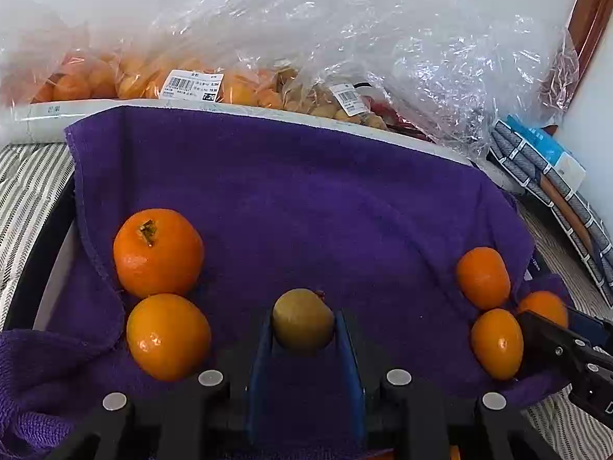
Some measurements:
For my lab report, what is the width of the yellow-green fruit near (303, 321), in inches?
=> 0.9 in
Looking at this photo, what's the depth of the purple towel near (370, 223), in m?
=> 0.215 m
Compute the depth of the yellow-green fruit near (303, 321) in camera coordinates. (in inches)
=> 4.4 in
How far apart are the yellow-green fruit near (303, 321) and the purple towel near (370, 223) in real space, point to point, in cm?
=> 12.0 cm
